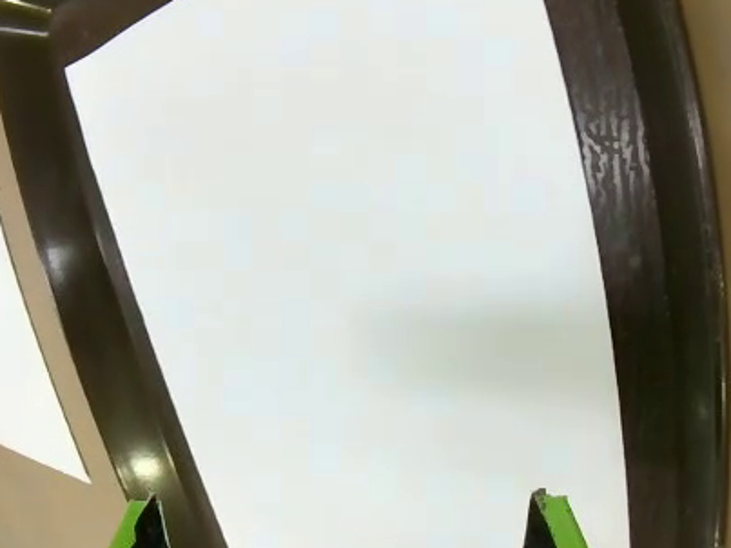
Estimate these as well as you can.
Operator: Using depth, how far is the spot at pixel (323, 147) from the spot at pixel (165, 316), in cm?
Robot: 12.5 cm
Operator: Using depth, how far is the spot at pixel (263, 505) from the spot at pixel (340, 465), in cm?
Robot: 6.3 cm
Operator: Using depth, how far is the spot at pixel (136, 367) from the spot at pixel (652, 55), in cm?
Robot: 27.1 cm
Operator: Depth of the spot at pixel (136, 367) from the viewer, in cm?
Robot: 31.4 cm
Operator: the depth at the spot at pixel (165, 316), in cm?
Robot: 28.6 cm
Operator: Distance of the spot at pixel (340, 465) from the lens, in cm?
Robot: 25.0 cm
